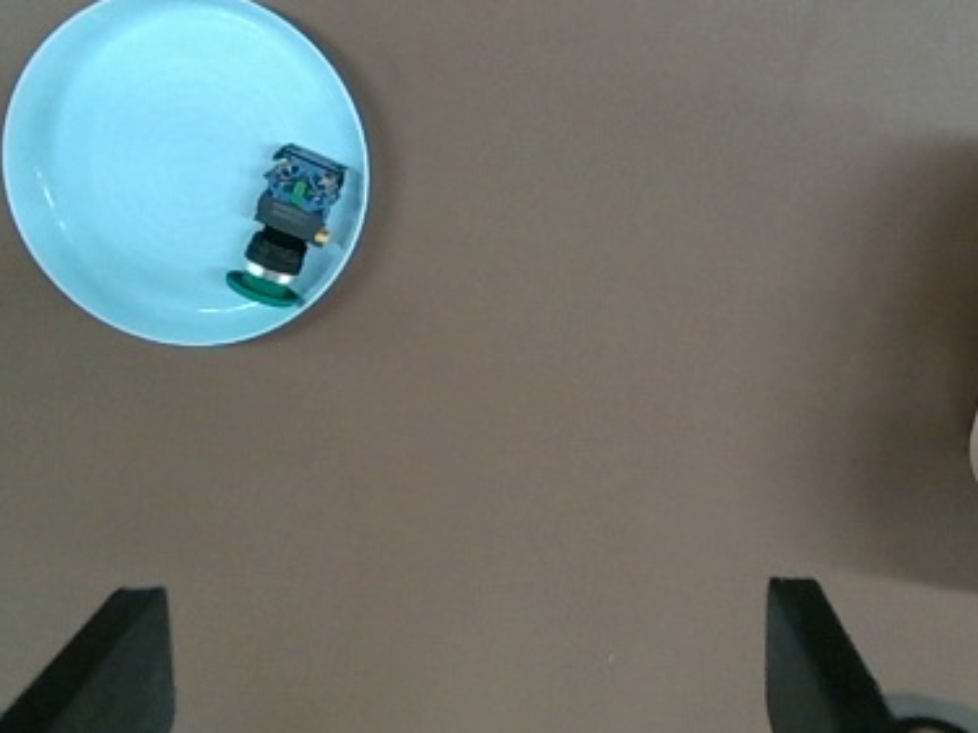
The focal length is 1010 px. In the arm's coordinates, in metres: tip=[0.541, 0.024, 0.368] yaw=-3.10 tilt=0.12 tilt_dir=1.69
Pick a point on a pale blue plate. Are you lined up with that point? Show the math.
Pale blue plate: pixel (115, 144)
Where the gripper would land: (511, 192)
Offset right in the picture ≈ -0.203 m
Offset up in the picture ≈ 0.031 m
Picture right, in the arm's axes = (cos(yaw), sin(yaw)) = (cos(-3.10), sin(-3.10)) = (-0.999, -0.042)
Picture up, in the arm's axes = (-sin(yaw), cos(yaw)) = (0.042, -0.999)
Move = offset right · picture right + offset up · picture up = -0.203 · (-0.999, -0.042) + 0.031 · (0.042, -0.999) = (0.204, -0.022) m
Goal = tip + move = (0.541, 0.024) + (0.204, -0.022) = (0.745, 0.002) m
Length of the move = √(0.204² + (-0.022)²) = 0.205 m
Lined up (within 0.02 m)? 0.205 ≥ 0.02, so no
